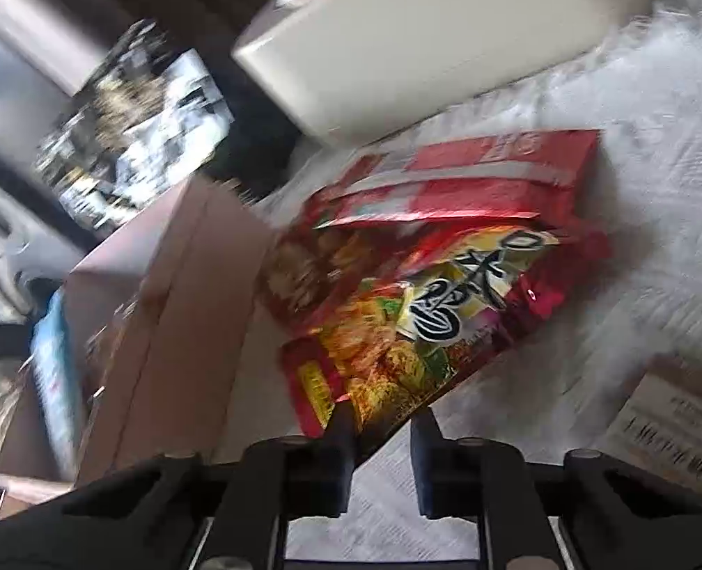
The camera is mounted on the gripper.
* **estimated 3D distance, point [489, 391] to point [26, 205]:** 33.1 inches.
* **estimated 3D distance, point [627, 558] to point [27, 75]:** 25.3 inches.
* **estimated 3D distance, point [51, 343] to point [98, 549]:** 11.9 inches.
